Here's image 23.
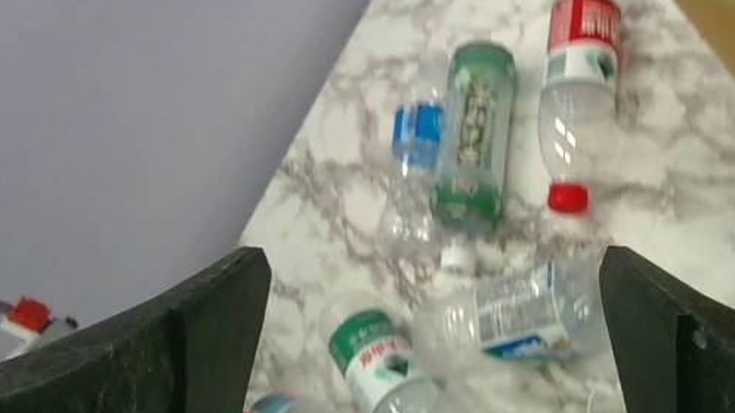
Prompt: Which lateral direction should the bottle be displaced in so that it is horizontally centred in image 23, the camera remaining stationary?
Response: left

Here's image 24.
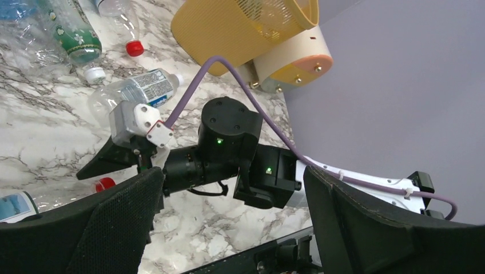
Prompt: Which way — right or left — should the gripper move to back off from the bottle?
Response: right

